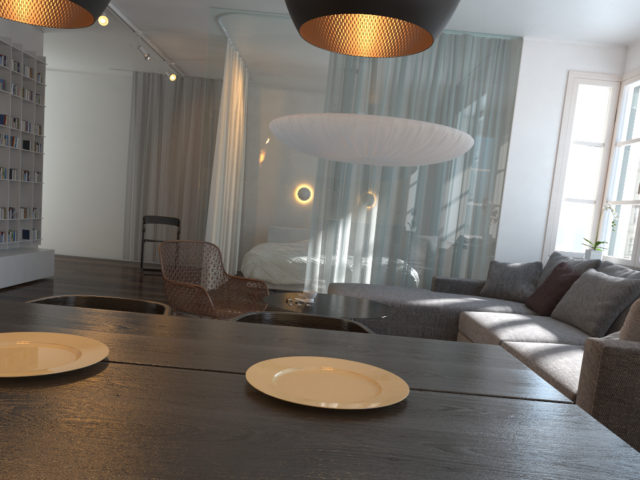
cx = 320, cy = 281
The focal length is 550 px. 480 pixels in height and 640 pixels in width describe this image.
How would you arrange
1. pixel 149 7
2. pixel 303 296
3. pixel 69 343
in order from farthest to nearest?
pixel 149 7 → pixel 303 296 → pixel 69 343

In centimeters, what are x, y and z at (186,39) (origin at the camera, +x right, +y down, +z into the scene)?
(-148, -268, 613)

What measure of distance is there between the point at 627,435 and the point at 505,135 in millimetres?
3632

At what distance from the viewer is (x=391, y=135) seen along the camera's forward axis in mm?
3377

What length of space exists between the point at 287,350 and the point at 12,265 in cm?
506

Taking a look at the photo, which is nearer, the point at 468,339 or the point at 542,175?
the point at 468,339

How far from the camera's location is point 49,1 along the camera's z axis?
1.28 metres

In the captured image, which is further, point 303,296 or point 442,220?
point 442,220

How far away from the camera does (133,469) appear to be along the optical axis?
2.52ft

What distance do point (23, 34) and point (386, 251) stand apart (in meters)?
4.58

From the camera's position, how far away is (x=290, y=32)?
504 centimetres

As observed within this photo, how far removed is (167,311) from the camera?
6.18 feet

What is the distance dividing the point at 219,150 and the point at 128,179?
352 cm

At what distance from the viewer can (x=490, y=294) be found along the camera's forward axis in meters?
4.80

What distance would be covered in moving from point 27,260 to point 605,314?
213 inches

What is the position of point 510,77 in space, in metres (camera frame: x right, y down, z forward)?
(1.75, -1.87, 5.08)

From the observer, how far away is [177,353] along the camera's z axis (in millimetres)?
1356

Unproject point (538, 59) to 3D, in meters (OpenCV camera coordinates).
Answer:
(2.00, -2.04, 5.06)

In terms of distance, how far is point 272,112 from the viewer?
514cm

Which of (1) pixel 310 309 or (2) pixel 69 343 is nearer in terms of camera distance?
(2) pixel 69 343

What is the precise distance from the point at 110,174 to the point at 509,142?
5.98m

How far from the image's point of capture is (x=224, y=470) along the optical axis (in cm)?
79

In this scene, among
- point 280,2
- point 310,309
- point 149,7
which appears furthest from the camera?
point 149,7
